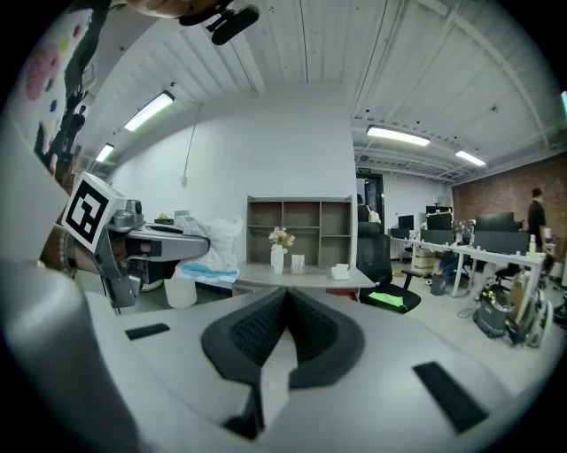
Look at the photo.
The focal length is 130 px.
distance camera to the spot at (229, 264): 0.2 metres
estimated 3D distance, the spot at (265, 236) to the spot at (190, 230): 1.1 metres
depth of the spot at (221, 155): 1.3 metres
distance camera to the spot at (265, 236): 1.2 metres
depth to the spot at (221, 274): 0.2 metres
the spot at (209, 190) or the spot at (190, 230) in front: The spot at (190, 230)
